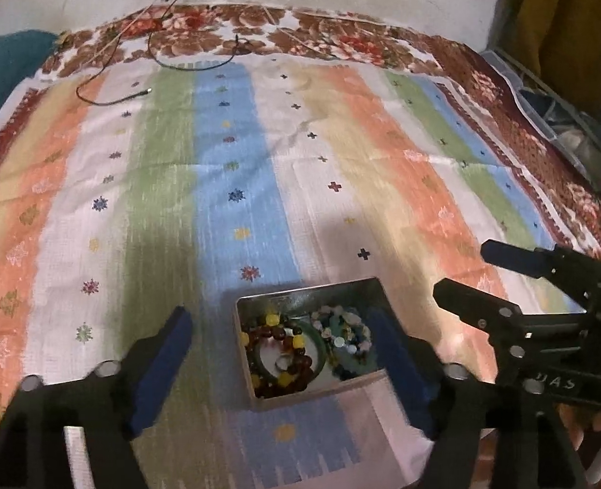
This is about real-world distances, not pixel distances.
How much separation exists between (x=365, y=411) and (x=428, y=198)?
13.61 inches

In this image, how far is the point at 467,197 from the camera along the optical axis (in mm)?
490

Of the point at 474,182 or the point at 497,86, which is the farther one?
the point at 497,86

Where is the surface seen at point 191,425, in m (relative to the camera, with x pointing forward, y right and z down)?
(0.218, -0.095, 0.164)

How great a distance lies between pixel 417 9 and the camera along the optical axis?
80.8 centimetres

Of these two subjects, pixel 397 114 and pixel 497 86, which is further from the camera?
pixel 497 86

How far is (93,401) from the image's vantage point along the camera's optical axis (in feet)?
0.197

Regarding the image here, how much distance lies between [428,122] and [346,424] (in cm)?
65.2

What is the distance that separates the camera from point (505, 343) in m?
0.102

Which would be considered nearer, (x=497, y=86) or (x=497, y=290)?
(x=497, y=290)

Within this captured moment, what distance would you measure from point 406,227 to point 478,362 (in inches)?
8.48

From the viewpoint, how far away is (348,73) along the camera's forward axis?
0.677m

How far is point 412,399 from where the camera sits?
0.074 meters

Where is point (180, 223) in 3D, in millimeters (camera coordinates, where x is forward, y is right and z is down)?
(342, -147, -25)

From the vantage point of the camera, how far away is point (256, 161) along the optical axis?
0.425 metres

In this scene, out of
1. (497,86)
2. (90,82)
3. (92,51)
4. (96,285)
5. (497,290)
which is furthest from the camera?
(497,86)

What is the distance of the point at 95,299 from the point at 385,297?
0.985ft

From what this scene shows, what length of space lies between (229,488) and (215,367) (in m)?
0.121

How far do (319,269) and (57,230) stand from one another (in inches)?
13.48

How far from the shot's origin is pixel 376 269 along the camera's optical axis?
1.177 ft

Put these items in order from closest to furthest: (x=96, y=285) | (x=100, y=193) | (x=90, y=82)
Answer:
1. (x=96, y=285)
2. (x=100, y=193)
3. (x=90, y=82)

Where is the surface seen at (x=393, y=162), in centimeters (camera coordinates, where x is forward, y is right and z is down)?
(48.5, 16.3, -14.1)

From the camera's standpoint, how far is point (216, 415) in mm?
230
